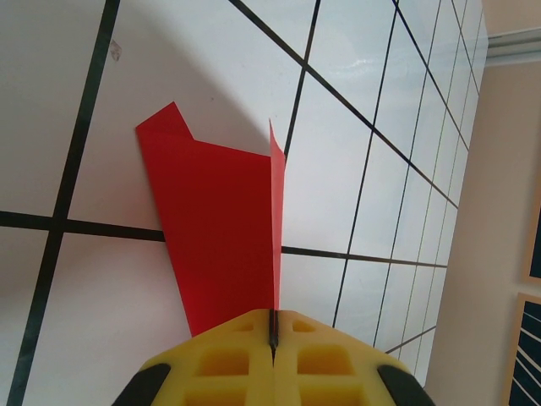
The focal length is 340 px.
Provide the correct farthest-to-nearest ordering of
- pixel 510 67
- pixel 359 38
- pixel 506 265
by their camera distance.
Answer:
pixel 510 67 > pixel 506 265 > pixel 359 38

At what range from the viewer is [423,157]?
0.367 metres

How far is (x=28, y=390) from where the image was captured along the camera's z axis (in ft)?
0.321

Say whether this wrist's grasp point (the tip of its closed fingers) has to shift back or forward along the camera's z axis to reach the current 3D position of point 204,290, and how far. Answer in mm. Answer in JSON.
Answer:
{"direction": "forward", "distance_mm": 43}

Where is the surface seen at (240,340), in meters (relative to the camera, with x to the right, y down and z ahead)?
(-0.006, 0.030, 0.073)

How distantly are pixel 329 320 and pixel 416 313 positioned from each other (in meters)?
0.255

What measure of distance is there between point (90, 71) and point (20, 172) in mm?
35

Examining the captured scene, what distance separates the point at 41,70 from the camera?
0.294 feet

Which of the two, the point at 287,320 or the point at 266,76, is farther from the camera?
the point at 266,76

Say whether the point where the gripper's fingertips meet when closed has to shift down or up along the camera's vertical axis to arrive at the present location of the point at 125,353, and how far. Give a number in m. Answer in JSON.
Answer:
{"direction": "down", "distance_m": 0.020}

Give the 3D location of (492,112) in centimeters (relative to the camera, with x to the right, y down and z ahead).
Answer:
(41.3, -17.0, 61.1)

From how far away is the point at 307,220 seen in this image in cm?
20.2

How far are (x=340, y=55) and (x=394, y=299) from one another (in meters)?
0.261

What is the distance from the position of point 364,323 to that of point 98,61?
0.937 feet

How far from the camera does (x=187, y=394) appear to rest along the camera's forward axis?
5.8cm

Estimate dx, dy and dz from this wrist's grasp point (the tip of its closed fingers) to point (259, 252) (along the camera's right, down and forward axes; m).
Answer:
(-0.005, -0.013, 0.054)

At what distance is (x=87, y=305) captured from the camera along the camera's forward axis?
0.108 meters

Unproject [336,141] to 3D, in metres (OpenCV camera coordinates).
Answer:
(0.043, -0.041, 0.216)

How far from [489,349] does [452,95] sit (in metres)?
0.427

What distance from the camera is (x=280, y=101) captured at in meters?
0.168

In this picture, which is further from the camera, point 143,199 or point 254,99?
point 254,99

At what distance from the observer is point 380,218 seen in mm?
295

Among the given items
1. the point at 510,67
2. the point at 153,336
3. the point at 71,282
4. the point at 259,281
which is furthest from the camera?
the point at 510,67

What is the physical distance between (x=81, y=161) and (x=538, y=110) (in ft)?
2.382

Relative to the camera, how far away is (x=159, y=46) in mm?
115

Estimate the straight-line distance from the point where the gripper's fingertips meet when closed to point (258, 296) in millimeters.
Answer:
57

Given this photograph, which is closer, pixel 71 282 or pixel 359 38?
pixel 71 282
